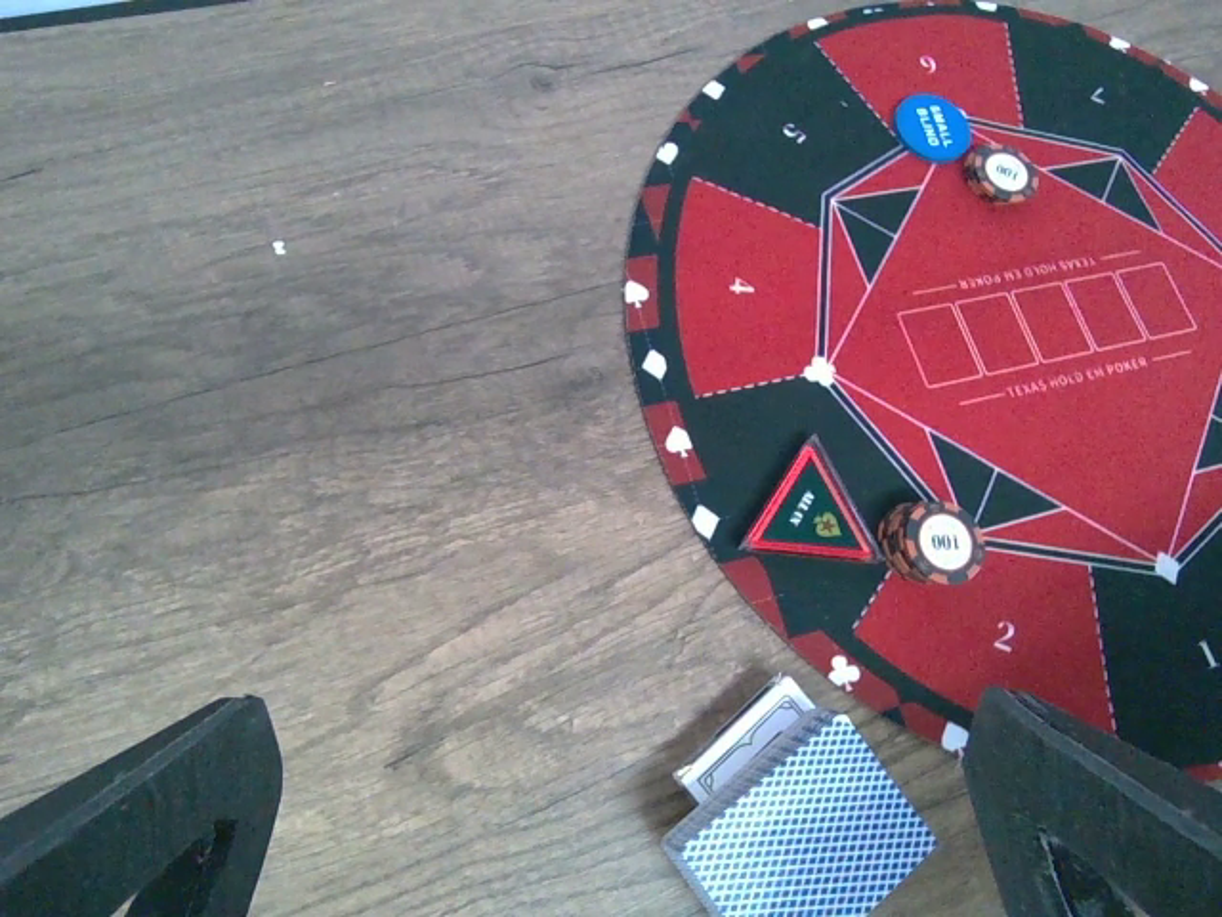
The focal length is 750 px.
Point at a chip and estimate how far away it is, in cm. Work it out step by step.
Position in the image: (1003, 176)
Opposite edges: (965, 173), (1037, 173)
Size in the image = 1037 - 965 = 72 px
Physical size ≈ 4.4 cm
Distance = focal length · physical size / size in the image = 750 · 4.4 / 72 = 45.8 cm
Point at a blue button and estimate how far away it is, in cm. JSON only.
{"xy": [930, 125], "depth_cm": 45.5}
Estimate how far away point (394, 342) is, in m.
0.370
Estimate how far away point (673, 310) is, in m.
0.394
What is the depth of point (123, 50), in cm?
40.3
